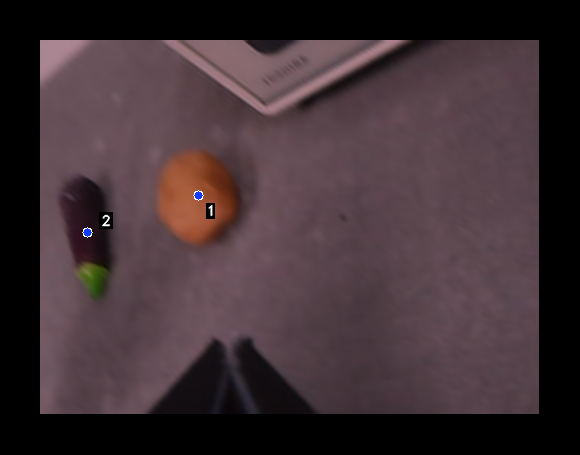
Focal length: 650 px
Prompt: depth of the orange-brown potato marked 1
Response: 49.1 centimetres.

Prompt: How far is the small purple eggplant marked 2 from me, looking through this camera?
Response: 64.3 centimetres.

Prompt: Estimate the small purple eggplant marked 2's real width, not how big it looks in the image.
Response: 3.9 centimetres.

